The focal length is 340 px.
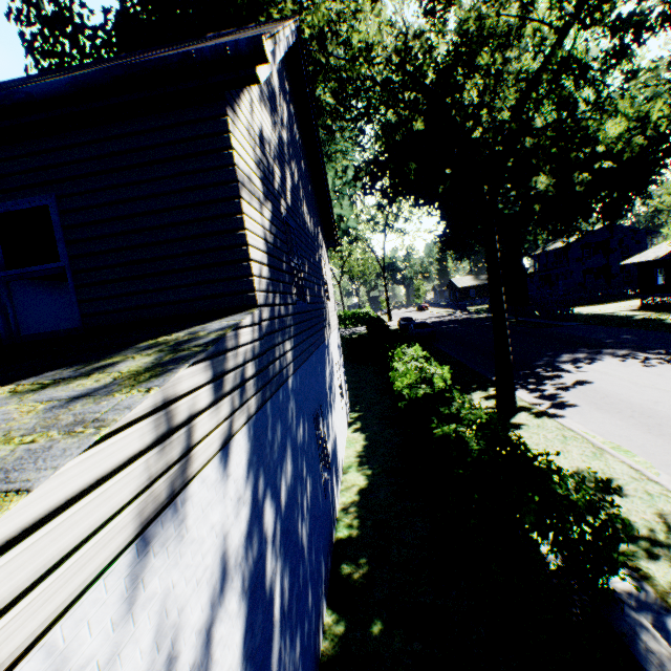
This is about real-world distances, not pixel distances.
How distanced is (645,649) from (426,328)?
2850 centimetres

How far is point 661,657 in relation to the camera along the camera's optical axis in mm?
3043

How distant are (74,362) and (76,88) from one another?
8.68 feet

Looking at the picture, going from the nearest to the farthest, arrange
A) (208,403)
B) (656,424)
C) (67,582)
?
(67,582)
(208,403)
(656,424)

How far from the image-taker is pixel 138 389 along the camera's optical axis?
1.81 metres

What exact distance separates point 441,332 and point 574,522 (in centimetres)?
3258

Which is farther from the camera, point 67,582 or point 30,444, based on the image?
point 30,444

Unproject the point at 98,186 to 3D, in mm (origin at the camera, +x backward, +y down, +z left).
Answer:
(-3686, -1641, 2609)

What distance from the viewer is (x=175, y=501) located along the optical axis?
5.92 feet

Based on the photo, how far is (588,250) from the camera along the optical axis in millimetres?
47000

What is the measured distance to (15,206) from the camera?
3.78 meters

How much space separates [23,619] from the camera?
101 centimetres

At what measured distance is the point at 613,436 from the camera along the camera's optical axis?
880 centimetres

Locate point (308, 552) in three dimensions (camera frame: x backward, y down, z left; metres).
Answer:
(-4.41, 2.85, 0.35)

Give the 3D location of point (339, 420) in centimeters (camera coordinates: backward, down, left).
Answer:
(-974, 248, -11)

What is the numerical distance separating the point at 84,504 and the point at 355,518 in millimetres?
6639

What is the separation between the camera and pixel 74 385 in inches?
80.8

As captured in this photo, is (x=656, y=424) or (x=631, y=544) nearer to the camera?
(x=631, y=544)

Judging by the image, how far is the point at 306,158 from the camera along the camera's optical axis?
10344mm

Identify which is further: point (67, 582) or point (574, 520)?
point (574, 520)

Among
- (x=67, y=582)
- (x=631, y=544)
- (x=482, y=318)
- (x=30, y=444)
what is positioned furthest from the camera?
(x=482, y=318)

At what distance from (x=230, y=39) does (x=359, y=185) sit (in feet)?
59.4

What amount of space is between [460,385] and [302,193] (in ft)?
35.6
